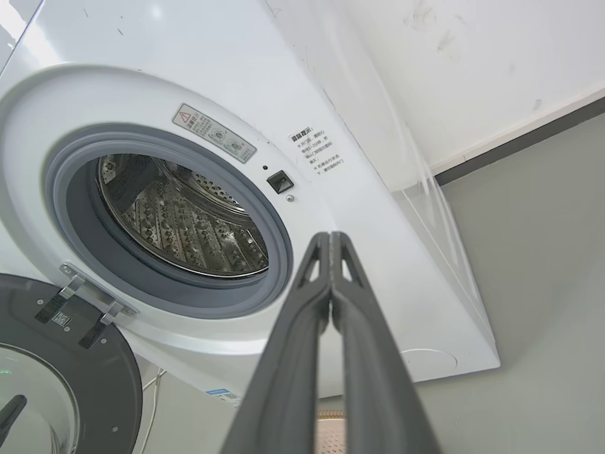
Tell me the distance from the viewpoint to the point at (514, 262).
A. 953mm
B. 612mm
B. 612mm
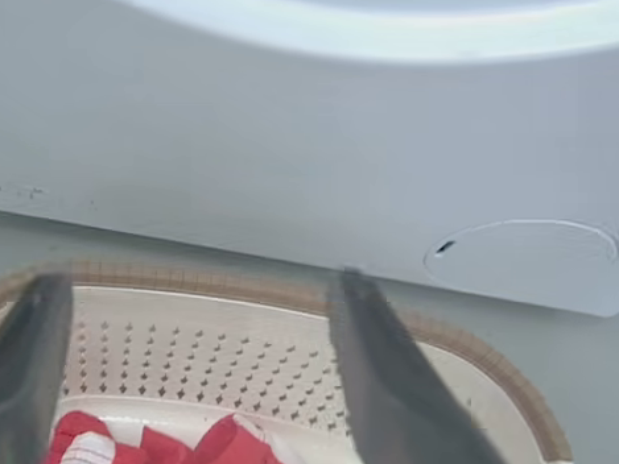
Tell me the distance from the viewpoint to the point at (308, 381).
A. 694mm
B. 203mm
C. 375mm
C. 375mm
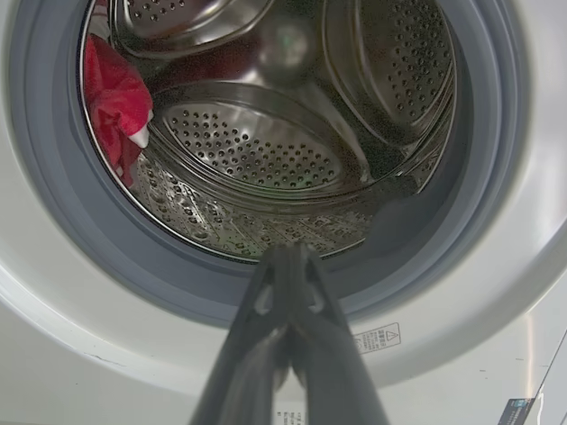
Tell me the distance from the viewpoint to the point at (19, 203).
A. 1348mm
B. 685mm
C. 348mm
C. 348mm
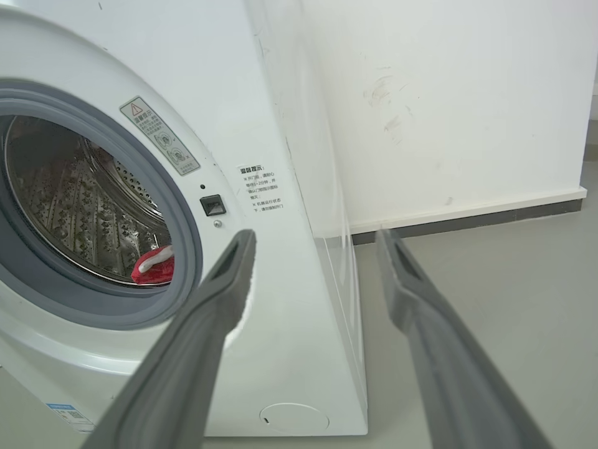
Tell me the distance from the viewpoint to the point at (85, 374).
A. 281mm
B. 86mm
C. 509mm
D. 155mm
C. 509mm
